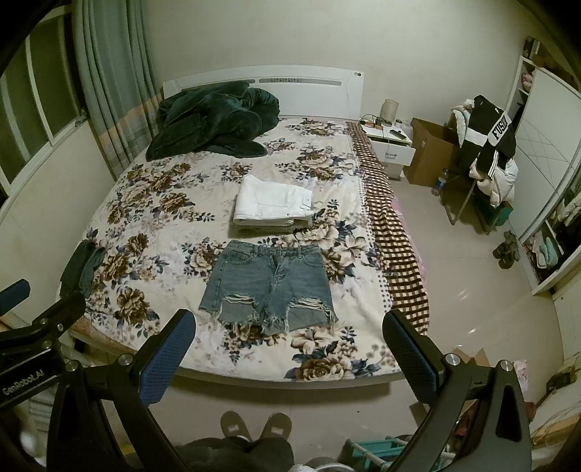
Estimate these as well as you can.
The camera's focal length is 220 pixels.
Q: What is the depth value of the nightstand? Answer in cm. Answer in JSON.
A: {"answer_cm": 162.0}
